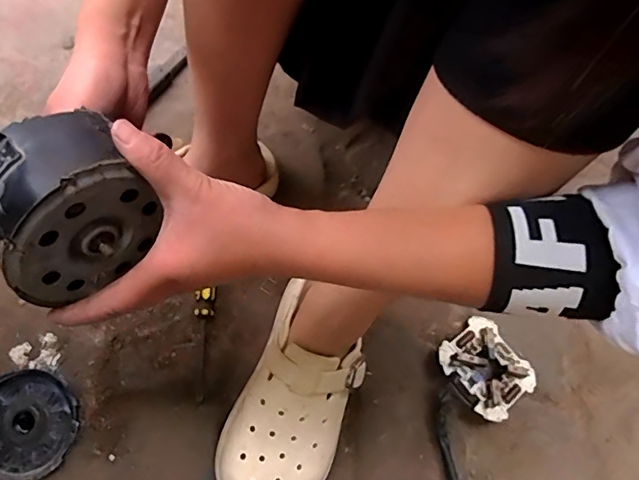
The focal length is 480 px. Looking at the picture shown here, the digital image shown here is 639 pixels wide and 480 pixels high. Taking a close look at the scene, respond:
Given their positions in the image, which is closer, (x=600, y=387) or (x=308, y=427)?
(x=308, y=427)

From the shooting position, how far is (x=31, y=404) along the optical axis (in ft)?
1.464

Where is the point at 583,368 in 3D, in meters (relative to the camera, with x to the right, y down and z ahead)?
(0.280, 0.140, 0.585)

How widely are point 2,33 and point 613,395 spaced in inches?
34.23

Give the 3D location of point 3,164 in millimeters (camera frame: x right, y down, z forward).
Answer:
(-167, -40, 228)

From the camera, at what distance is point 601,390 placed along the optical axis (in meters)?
0.578

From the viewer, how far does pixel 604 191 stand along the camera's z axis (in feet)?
0.923

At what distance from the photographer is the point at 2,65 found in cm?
57.5

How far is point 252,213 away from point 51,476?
1.209ft

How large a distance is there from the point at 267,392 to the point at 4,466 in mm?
270

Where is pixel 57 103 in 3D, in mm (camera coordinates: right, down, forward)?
(-166, -87, 280)

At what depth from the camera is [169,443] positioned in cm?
46.6

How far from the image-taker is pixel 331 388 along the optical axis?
45.2 centimetres

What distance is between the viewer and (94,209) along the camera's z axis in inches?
9.78

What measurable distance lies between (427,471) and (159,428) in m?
0.269

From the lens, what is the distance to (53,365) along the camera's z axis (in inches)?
18.39

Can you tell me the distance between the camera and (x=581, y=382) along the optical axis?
57.9 centimetres

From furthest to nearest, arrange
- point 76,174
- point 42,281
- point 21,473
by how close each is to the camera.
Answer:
1. point 21,473
2. point 42,281
3. point 76,174

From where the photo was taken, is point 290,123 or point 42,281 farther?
point 290,123

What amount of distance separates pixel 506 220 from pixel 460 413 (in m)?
0.327

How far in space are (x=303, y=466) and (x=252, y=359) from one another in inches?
4.72

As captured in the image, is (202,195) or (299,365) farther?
(299,365)

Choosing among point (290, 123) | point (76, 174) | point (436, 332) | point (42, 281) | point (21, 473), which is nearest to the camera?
point (76, 174)
